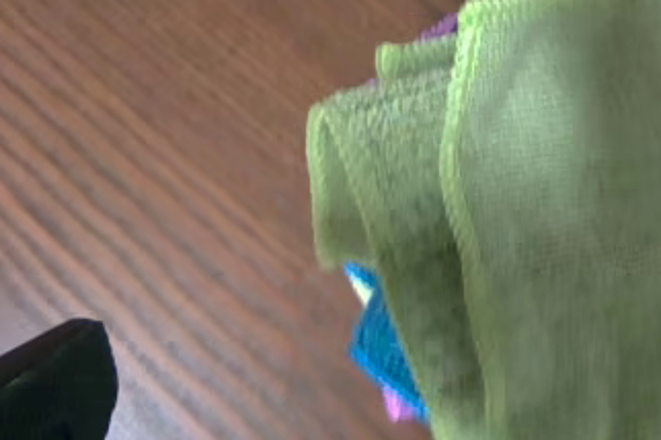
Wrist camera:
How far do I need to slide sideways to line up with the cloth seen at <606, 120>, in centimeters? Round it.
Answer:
right: 5 cm
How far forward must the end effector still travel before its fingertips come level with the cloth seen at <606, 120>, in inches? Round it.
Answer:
around 3 in
